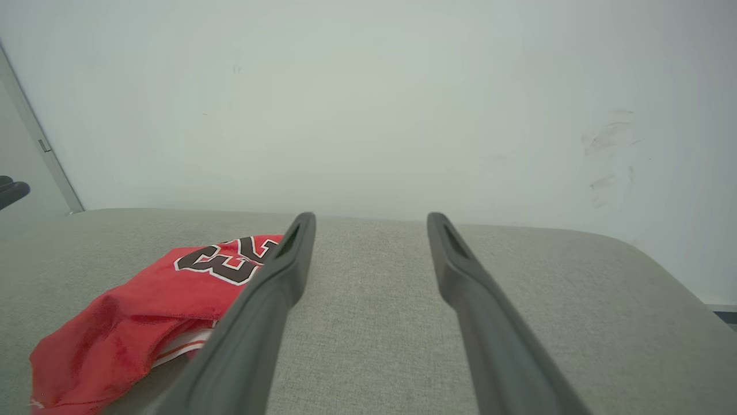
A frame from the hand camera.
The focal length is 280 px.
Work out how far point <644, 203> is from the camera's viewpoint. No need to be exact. Measured from the camera, point <644, 203> is 56 cm away.
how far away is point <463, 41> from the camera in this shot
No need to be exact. Seen from the camera, point <463, 41> lies at a depth of 50 cm.
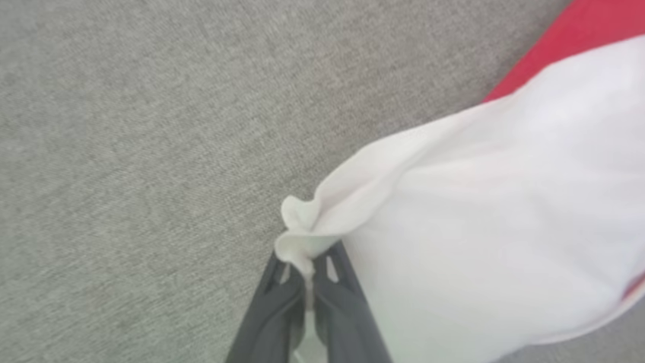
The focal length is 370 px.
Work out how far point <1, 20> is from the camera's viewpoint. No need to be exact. Measured from the camera, point <1, 20> is 17 cm away.
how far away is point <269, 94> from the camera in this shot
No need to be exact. Seen from the camera, point <269, 94> lies at a depth of 15 cm.
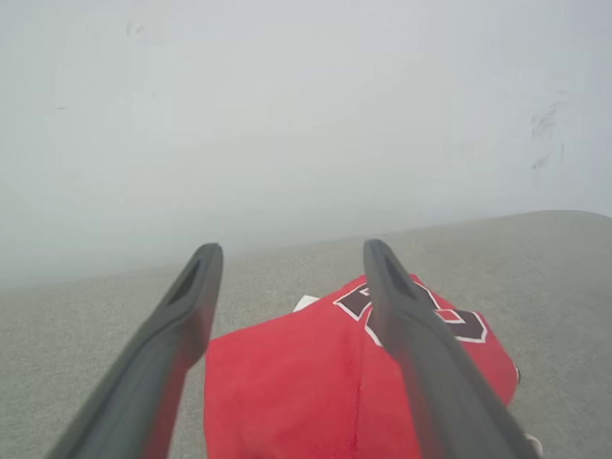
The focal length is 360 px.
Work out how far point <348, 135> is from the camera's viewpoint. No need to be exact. Measured from the camera, point <348, 135> is 58 cm away.
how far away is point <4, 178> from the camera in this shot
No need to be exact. Seen from the camera, point <4, 178> lies at a depth of 47 cm.
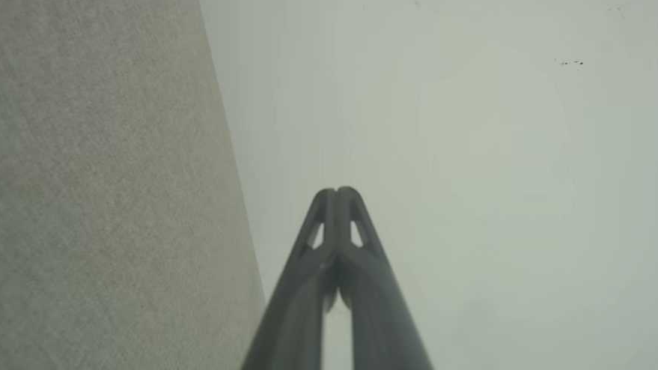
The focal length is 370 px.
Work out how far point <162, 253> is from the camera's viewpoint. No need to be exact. Measured from the camera, point <162, 253> is 26 cm away.
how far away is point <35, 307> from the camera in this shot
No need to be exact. Seen from the camera, point <35, 307> lies at a depth of 16 cm.
